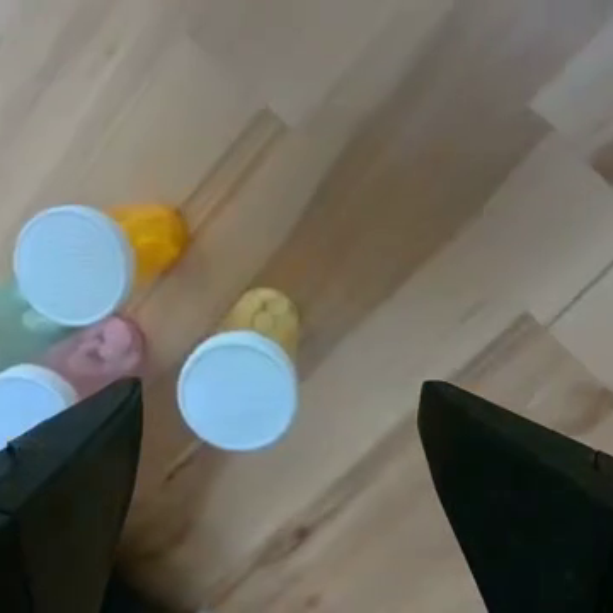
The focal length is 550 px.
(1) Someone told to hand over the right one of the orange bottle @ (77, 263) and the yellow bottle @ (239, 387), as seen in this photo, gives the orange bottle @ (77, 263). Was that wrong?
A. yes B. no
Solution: A
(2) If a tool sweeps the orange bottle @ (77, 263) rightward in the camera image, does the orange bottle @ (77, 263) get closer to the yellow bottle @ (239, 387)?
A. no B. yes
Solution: B
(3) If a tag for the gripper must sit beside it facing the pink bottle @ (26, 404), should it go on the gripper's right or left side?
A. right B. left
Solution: B
